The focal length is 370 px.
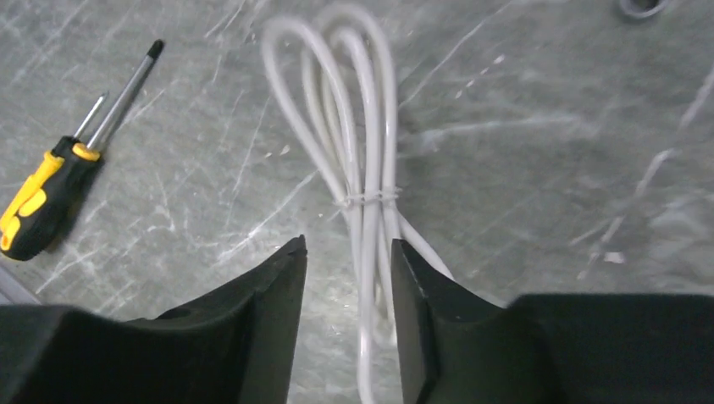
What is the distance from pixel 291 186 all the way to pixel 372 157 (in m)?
0.082

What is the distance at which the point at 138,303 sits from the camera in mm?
280

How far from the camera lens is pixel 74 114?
0.975 feet

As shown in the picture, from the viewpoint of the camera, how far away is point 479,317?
0.227 feet

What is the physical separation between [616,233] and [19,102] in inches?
17.83

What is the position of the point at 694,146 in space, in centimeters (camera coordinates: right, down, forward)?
(17.6, -2.9, 18.6)

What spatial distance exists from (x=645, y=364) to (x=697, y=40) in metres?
0.240

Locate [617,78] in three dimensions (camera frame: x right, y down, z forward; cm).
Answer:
(14.2, -6.8, 19.6)

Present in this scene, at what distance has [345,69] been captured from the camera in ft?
0.776

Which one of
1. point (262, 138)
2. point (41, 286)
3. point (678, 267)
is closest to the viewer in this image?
point (678, 267)

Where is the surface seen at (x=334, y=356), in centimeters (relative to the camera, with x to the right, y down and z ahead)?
(-1.5, 10.0, 23.8)

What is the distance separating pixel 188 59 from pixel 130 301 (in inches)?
7.35

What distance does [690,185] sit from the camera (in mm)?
187

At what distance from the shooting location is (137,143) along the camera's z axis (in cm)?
28.1

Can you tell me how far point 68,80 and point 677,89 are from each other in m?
0.420

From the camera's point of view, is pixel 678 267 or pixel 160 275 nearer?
pixel 678 267

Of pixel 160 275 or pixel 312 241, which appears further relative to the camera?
pixel 160 275

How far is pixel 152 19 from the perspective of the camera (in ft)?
0.909

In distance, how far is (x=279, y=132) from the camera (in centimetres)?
24.9

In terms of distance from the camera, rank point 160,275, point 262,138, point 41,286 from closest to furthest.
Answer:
point 262,138, point 160,275, point 41,286

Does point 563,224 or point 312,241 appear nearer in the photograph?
point 563,224

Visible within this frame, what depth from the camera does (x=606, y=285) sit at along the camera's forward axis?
197mm

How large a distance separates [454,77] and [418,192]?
0.237 feet
